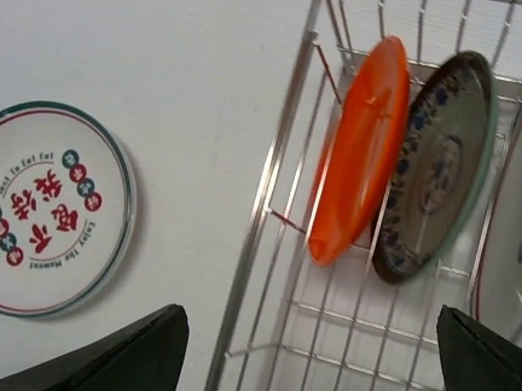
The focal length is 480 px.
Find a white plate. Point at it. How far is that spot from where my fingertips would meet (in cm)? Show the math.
Where the fingertips would meet: pixel (311, 318), depth ~ 14.9 cm
White plate: pixel (39, 185), depth ~ 44.8 cm
Forward = object depth - fingertip depth = 44.8 - 14.9 = 29.9 cm
Right of the fingertips ~ -27.3 cm
Down from the fingertips ~ -9.3 cm
Distance = sqrt(forward**2 + right**2 + down**2) = sqrt(29.9**2 + (-27.3)**2 + (-9.3)**2) = 41.5 cm
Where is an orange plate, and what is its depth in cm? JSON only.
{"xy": [372, 124], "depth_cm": 33.0}
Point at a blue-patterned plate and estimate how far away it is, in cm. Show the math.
Location: (436, 182)
Edge pixels: (411, 277), (473, 52)
Span in the image = sqrt((473 - 411)**2 + (277 - 52)**2) = 233 px
True span ~ 13.6 cm
Depth = focal length * true span / span in the image = 480 * 13.6 / 233 = 28.0 cm
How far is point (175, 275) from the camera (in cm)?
42.9
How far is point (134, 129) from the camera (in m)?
0.446
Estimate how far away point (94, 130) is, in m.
0.427
